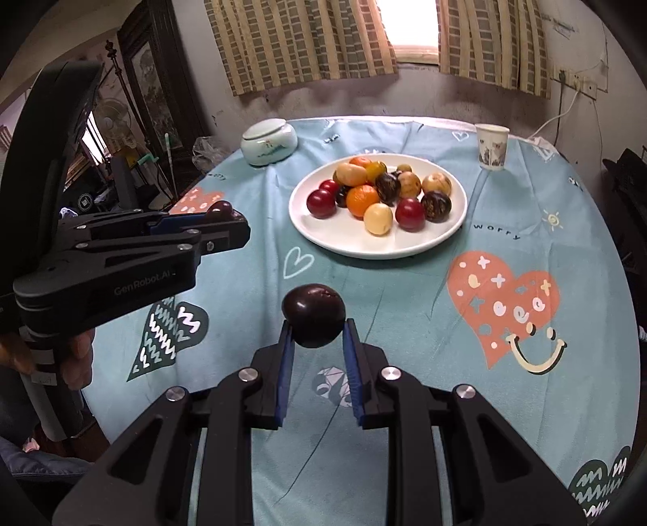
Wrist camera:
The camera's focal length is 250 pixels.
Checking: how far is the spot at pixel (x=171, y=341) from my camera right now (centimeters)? roughly 27.4 centimetres
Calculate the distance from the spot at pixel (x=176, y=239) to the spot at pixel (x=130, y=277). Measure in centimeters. roughly 3.8 centimetres
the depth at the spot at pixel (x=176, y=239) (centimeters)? roughly 10.2 centimetres
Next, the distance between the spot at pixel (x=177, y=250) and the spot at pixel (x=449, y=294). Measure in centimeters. roughly 24.9 centimetres
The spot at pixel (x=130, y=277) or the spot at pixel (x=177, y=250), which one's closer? the spot at pixel (x=130, y=277)
